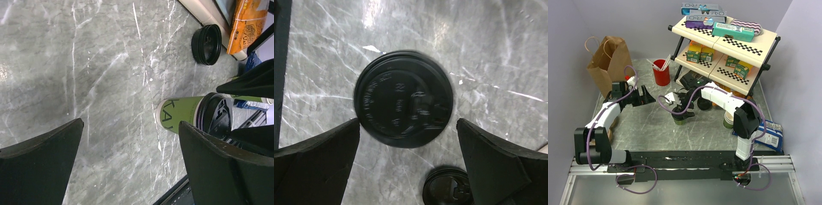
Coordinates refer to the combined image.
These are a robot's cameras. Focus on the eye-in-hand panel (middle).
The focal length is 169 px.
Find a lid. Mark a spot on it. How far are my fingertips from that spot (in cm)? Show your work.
Where the fingertips would meet: pixel (408, 122), depth ≈ 14.9 cm
Lid: pixel (403, 99), depth ≈ 13.9 cm
Forward = object depth − fingertip depth = 13.9 − 14.9 = -1.0 cm
Right of the fingertips ≈ -0.3 cm
Down from the fingertips ≈ -2.0 cm
Distance = √(forward² + right² + down²) = √((-1.0)² + (-0.3)² + (-2.0)²) = 2.3 cm
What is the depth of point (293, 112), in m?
0.26
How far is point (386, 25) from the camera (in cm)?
23.3
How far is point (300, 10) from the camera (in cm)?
22.6
